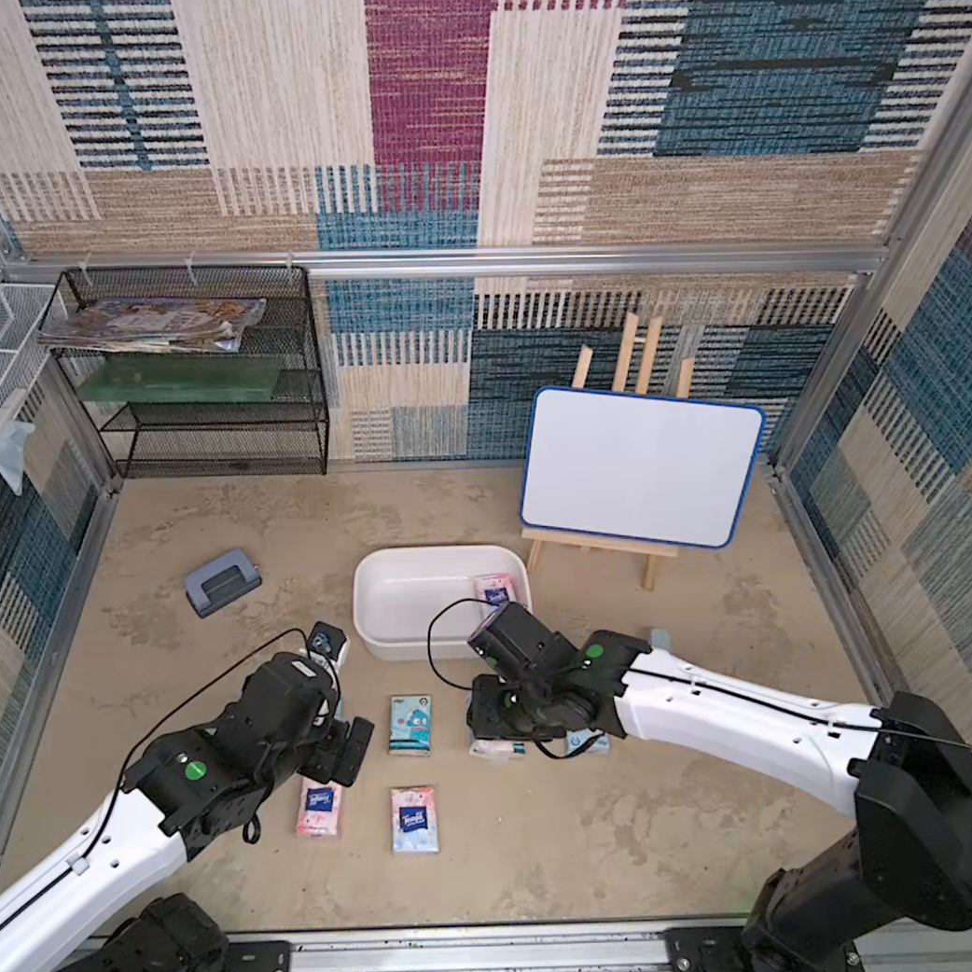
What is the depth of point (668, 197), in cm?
91.5
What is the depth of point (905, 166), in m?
0.888
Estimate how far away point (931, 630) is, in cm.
92.8
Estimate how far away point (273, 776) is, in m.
0.589
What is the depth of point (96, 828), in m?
0.488
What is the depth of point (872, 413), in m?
1.033
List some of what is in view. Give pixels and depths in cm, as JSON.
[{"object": "green board on shelf", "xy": [110, 377], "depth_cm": 103.1}, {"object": "blue framed whiteboard", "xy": [593, 461], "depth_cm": 95.4}, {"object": "colourful magazine on shelf", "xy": [181, 324], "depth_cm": 87.2}, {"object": "black wire mesh shelf", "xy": [187, 370], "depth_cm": 109.3}]
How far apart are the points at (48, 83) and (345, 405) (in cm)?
56.1
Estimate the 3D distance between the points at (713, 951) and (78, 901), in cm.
64.6
